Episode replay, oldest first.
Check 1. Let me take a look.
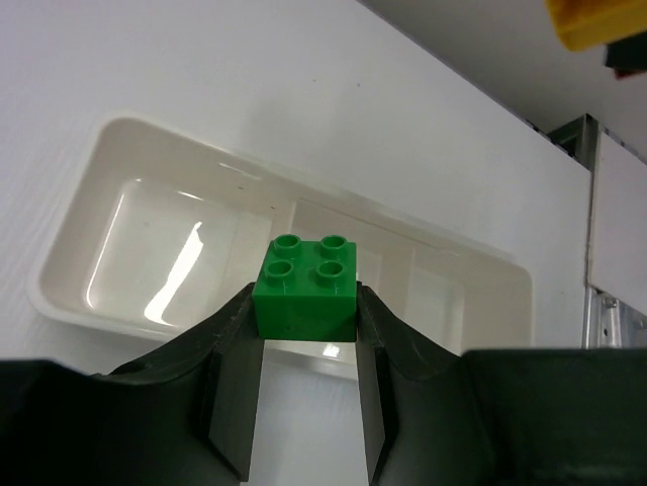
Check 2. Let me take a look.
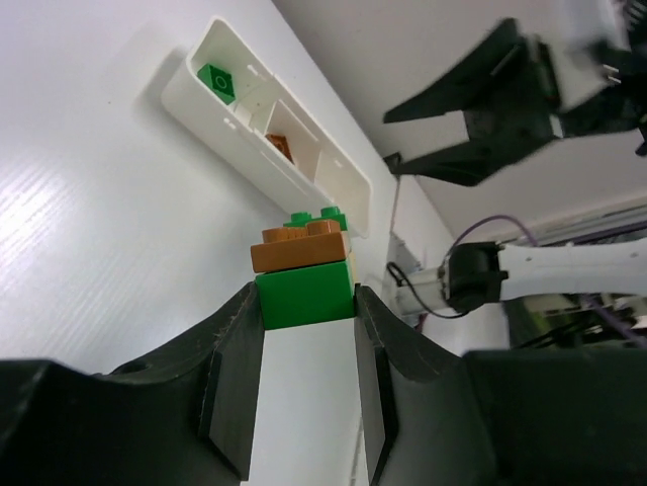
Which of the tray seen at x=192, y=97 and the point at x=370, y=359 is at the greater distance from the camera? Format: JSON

{"answer": "tray seen at x=192, y=97"}

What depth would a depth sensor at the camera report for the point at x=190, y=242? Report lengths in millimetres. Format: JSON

{"answer_mm": 356}

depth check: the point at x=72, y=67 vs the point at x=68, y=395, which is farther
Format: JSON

{"answer": "point at x=72, y=67"}

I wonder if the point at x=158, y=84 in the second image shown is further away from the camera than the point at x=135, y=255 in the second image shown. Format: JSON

{"answer": true}

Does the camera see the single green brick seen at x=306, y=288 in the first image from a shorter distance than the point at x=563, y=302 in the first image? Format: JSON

{"answer": true}

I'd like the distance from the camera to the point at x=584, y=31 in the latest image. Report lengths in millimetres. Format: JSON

{"answer_mm": 221}

